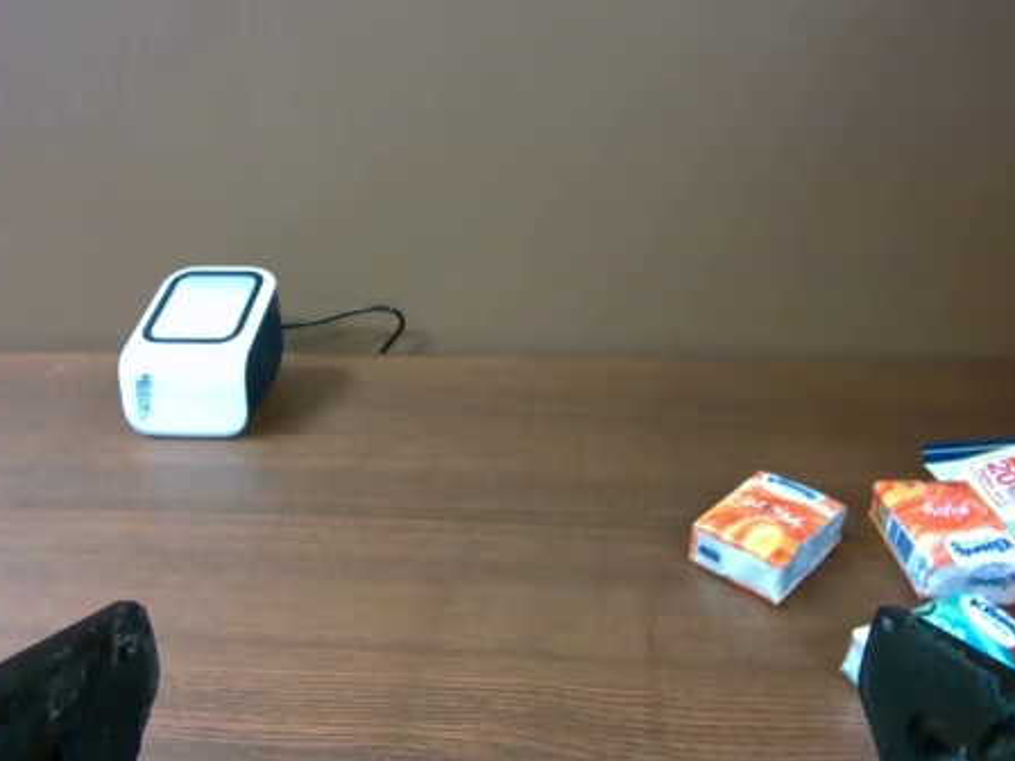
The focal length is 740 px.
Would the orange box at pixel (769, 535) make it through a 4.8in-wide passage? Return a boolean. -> true
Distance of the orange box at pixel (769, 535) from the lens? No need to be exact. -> about 37cm
